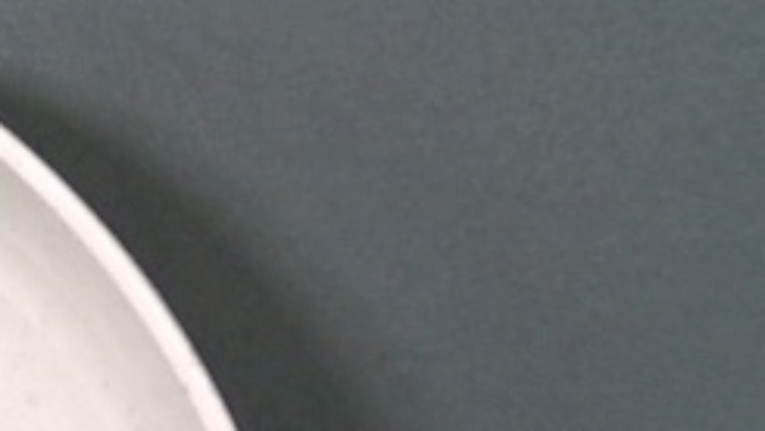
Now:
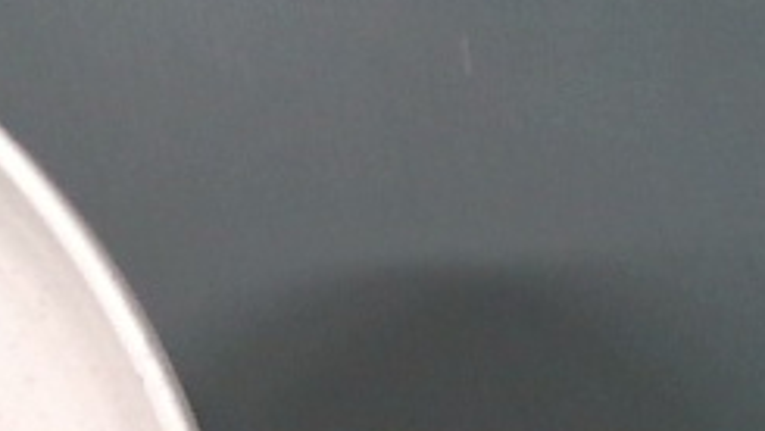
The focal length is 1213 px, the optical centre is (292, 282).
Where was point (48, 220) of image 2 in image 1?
moved
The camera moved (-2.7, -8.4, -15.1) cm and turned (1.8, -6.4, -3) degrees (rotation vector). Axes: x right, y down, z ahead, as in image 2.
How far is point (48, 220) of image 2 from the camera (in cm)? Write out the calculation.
Same point in image 1: it moved, so can't triangulate
Estimated depth ≈ 15.9 cm
